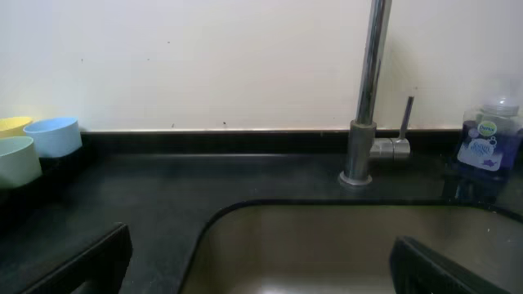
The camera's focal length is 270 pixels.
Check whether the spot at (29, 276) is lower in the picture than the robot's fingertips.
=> yes
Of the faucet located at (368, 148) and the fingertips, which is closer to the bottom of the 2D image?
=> the fingertips
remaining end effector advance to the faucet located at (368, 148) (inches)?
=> 11.4 in
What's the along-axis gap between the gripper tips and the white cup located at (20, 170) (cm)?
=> 24.2 cm
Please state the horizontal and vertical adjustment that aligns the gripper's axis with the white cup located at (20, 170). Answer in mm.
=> left by 344 mm, down by 128 mm
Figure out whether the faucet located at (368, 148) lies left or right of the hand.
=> right
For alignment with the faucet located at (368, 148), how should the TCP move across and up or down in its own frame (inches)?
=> right by 6.2 in, down by 4.4 in
